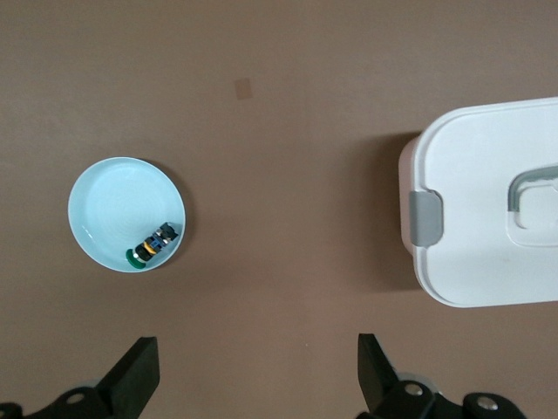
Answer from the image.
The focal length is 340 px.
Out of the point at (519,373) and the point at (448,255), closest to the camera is the point at (448,255).
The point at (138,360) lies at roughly 13 cm from the camera.
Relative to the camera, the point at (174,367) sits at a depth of 60 cm.
